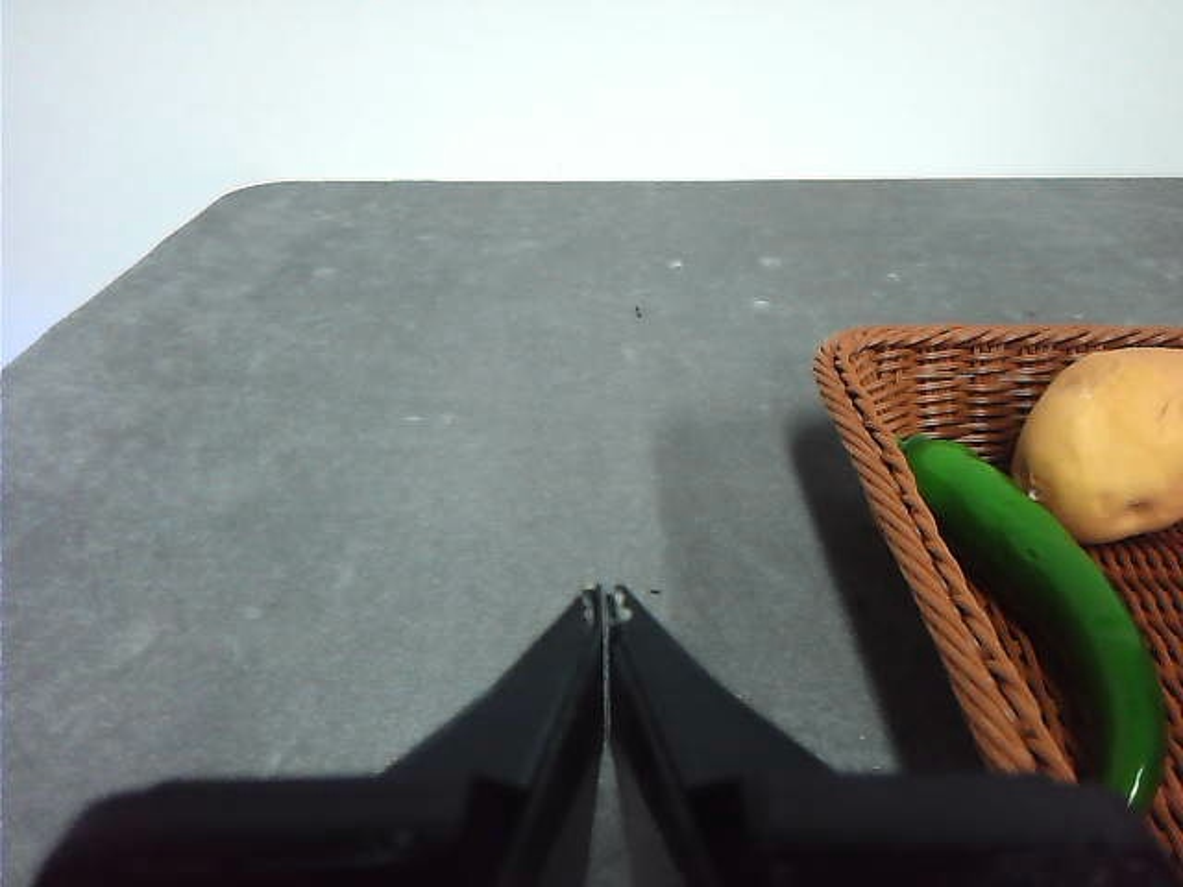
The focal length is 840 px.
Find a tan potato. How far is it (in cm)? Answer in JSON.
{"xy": [1098, 453], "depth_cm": 27.9}
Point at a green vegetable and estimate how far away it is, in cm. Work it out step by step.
Position in the image: (1012, 544)
Edges: (1023, 625), (1103, 575)
Size in the image = √((1103 − 1023)² + (625 − 575)²) = 94 px
Real size ≈ 2.8 cm
Distance = focal length × real size / size in the image = 840 × 2.8 / 94 = 25.0 cm
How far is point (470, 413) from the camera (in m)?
0.408
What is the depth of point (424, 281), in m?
0.544
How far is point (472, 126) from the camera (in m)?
0.700
